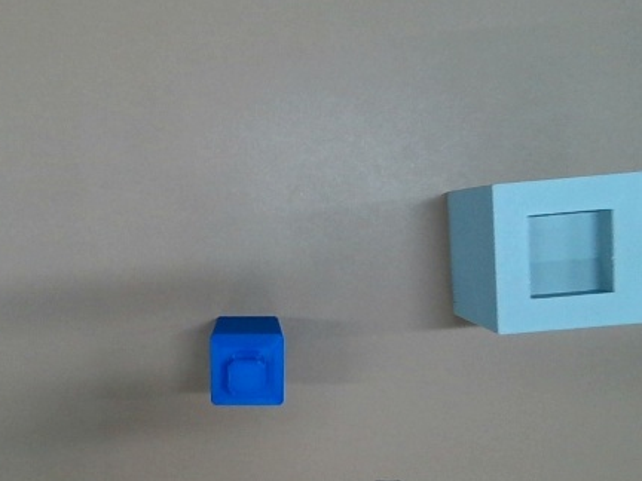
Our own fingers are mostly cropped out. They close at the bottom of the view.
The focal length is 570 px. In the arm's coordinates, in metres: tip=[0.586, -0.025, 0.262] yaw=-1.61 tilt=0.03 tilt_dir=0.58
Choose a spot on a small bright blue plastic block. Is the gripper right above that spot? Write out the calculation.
Small bright blue plastic block: at (247, 345)
Spot straight below the gripper: (238, 335)
Gap right in the picture ≈ 0.005 m
Gap up in the picture ≈ -0.005 m
Picture right, in the arm's axes = (cos(yaw), sin(yaw)) = (cos(-1.61), sin(-1.61)) = (-0.039, -0.999)
Picture up, in the arm's axes = (-sin(yaw), cos(yaw)) = (0.999, -0.039)
Move = gap right · picture right + gap up · picture up = 0.005 · (-0.039, -0.999) + (-0.005) · (0.999, -0.039) = (-0.005, -0.005) m
New position = tip + move = (0.586, -0.025) + (-0.005, -0.005) = (0.581, -0.030) m
Length of the move = √((-0.005)² + (-0.005)²) = 0.007 m
Lined up (within 0.02 m)? 0.007 < 0.02, so yes
